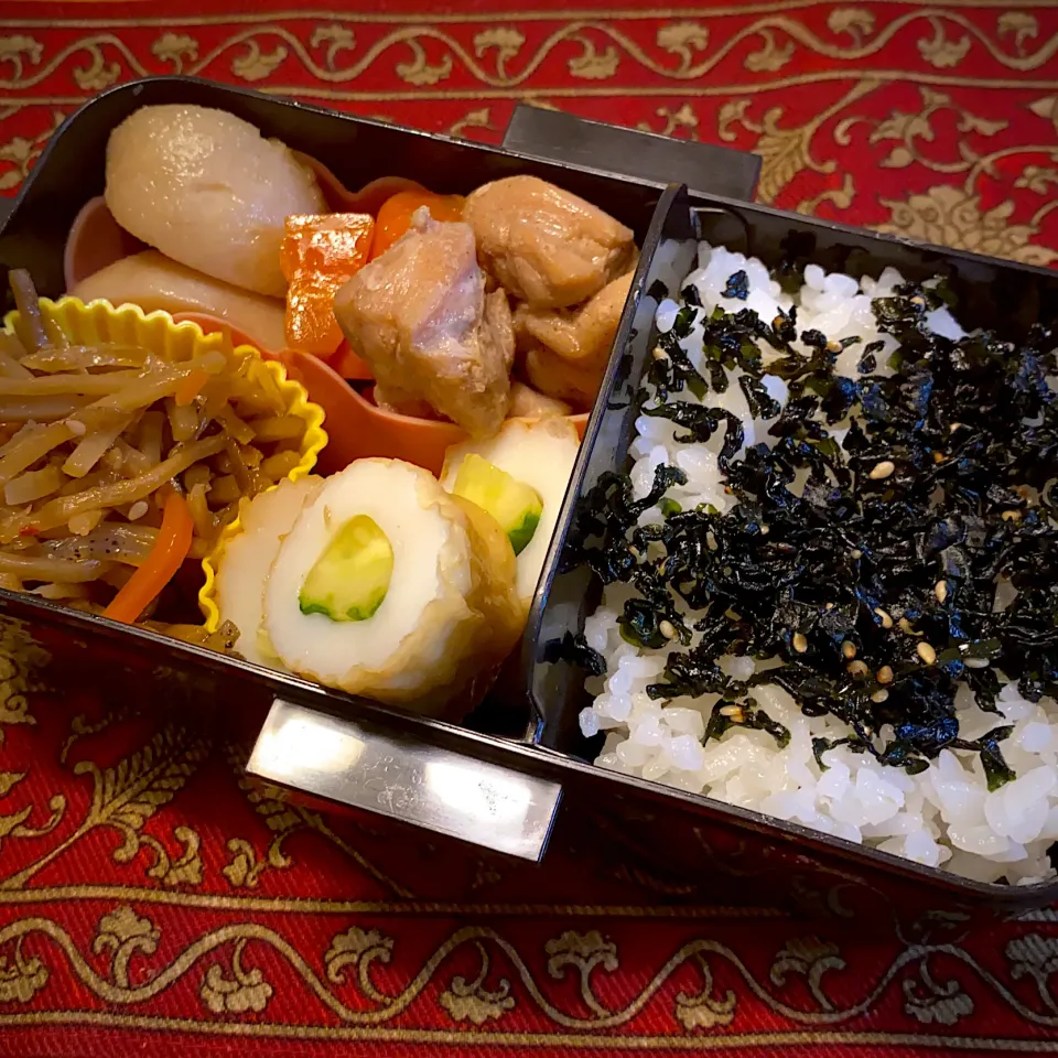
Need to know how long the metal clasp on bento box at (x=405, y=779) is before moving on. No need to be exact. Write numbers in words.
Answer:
Four centimetres
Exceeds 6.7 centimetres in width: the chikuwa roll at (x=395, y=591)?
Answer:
No
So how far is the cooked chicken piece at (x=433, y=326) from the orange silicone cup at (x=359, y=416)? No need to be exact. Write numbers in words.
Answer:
Three centimetres
